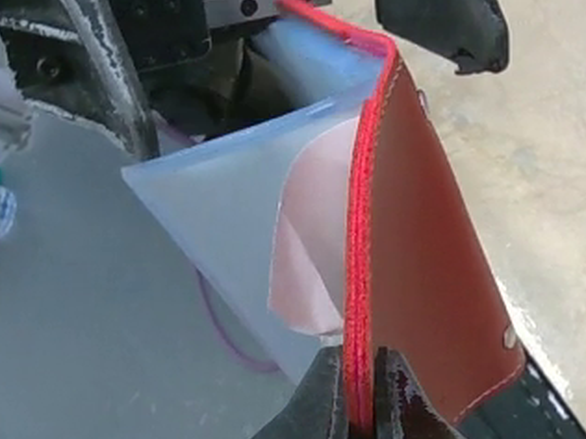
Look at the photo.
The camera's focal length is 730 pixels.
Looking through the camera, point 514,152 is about 44.8 cm away.
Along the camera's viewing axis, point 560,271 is 41.0 cm out.
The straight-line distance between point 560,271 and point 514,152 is 8.3 cm.
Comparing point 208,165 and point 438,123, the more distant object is point 438,123.
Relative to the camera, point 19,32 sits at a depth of 21.1 cm.
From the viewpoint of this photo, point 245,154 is 15.3 cm away.
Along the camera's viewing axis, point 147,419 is 58.8 cm out.
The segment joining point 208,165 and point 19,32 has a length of 8.9 cm.
